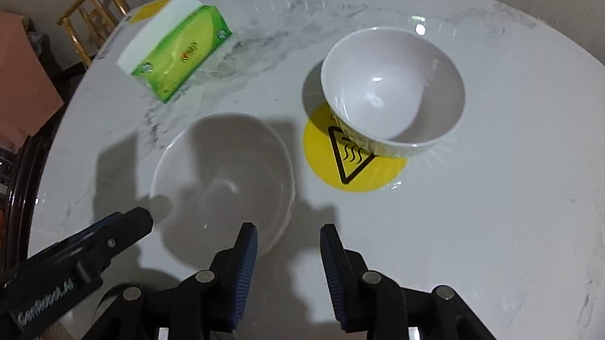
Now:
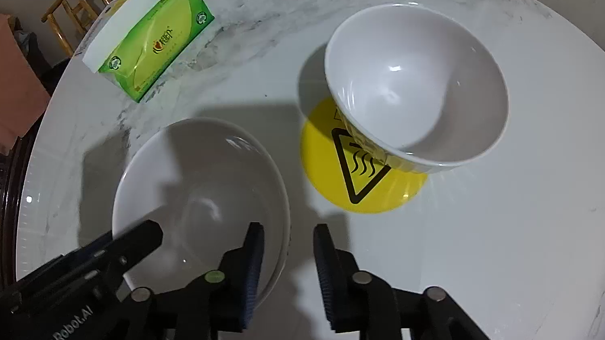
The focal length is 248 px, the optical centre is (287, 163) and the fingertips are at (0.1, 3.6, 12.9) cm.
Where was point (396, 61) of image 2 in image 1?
[380, 73]
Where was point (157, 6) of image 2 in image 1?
[184, 22]
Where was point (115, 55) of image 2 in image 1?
[147, 61]
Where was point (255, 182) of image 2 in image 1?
[268, 166]
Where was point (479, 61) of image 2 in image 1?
[446, 70]
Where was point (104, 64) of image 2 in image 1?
[137, 68]
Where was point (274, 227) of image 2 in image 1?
[282, 203]
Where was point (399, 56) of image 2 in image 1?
[383, 69]
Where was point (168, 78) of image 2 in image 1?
[193, 83]
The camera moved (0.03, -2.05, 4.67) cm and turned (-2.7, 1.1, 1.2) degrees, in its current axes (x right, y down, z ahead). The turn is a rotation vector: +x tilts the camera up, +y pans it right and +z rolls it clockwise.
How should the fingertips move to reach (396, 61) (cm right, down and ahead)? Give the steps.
Match in image 1: (380, 73)
Lens distortion: too large to triangulate
Depth ≈ 16.2 cm
Right of the camera ≈ 8.2 cm
Down from the camera ≈ -7.7 cm
Offset = (right, down, depth) − fingertips = (8.2, -7.7, 16.2) − (0.1, 3.6, 12.9) = (8.1, -11.3, 3.3) cm
Between the fingers? no
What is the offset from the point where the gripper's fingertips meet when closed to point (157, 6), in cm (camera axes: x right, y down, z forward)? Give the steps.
Match in image 1: (184, 22)
Lens distortion: too large to triangulate
Depth ≈ 19.2 cm
Right of the camera ≈ -13.5 cm
Down from the camera ≈ -16.3 cm
Offset = (right, down, depth) − fingertips = (-13.5, -16.3, 19.2) − (0.1, 3.6, 12.9) = (-13.6, -19.9, 6.3) cm
Between the fingers? no
